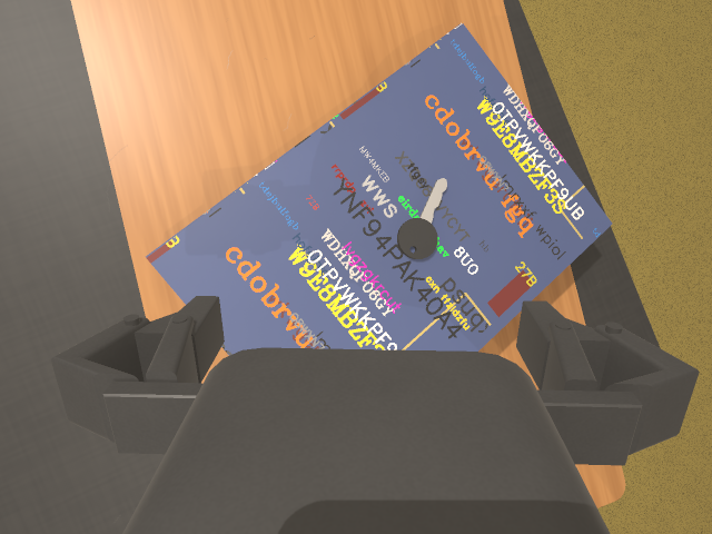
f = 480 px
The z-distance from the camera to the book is twenty-seven centimetres.
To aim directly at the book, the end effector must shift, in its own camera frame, up.
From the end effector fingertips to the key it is twelve centimetres.
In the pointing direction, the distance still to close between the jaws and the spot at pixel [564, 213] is fourteen centimetres.
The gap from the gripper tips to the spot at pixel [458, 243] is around thirteen centimetres.
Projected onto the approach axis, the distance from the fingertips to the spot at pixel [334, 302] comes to nine centimetres.
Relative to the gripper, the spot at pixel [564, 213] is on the right.
